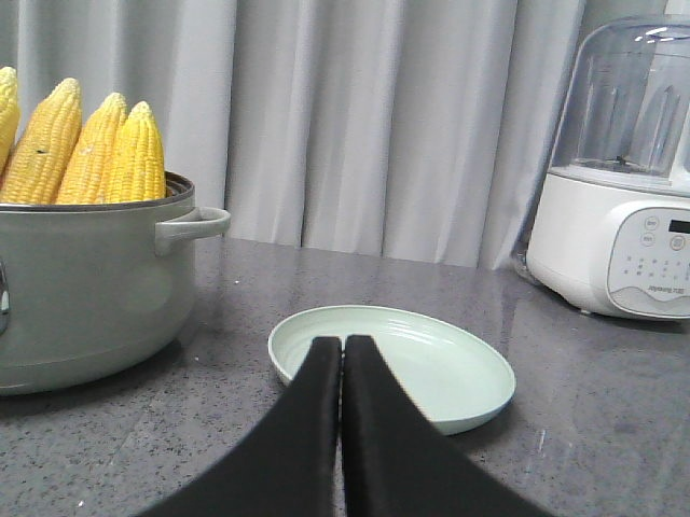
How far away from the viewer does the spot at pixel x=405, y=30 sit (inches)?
30.4 in from the camera.
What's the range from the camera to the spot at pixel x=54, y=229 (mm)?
Roughly 322 mm.
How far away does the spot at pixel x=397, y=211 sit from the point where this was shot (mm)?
Around 846 mm.
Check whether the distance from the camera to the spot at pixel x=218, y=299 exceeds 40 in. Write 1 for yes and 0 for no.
0
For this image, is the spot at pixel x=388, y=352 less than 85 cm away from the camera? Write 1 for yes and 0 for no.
1
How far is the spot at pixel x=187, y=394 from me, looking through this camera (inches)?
The camera is 15.4 in from the spot at pixel x=187, y=394.
